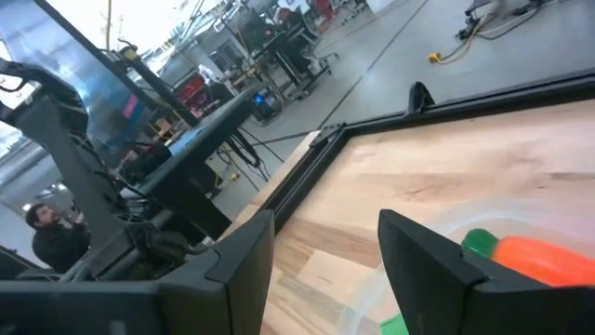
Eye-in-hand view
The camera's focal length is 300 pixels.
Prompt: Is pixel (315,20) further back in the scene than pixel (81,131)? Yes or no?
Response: Yes.

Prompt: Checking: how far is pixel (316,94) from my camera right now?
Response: ~4.26 meters.

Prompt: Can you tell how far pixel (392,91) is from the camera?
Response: ~2.80 meters.

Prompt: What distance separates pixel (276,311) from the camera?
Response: ~0.34 meters.

